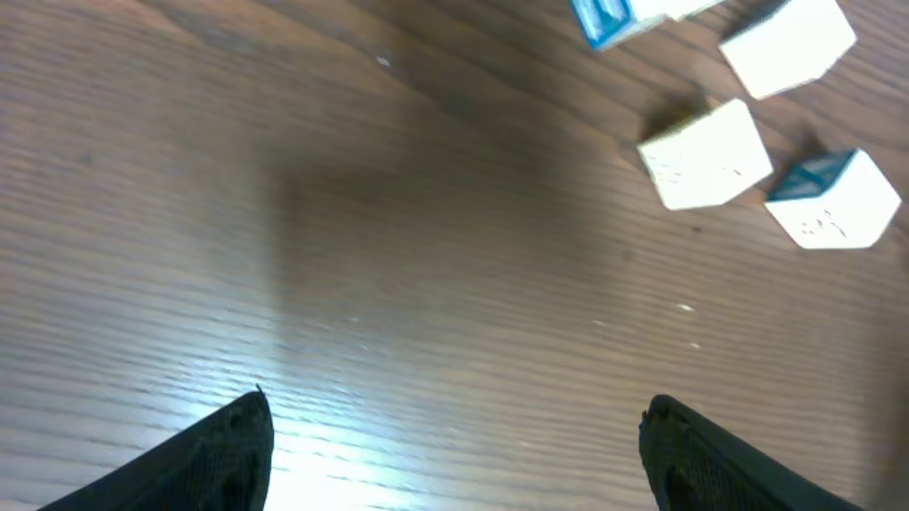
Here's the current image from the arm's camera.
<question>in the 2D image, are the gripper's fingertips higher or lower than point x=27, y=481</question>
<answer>higher</answer>
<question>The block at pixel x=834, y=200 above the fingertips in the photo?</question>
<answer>yes</answer>
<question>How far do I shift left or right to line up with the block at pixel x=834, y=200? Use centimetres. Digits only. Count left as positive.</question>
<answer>-15.9</answer>
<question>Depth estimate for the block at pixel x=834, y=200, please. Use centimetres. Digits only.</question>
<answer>19.2</answer>
